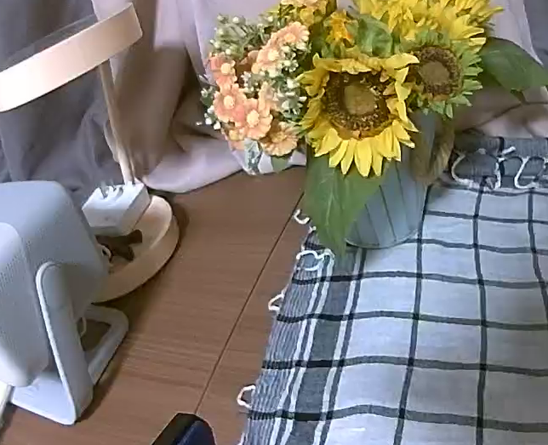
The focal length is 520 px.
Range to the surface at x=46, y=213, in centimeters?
42.7 centimeters or so.
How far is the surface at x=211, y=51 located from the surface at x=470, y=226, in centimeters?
It comes to 32.9 centimeters.
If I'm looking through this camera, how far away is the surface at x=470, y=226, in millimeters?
537 millimeters from the camera.
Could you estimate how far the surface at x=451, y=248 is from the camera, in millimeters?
Its depth is about 516 millimeters.
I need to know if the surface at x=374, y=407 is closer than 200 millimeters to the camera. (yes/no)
no
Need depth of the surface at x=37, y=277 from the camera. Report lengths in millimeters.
I'd estimate 408 millimeters.
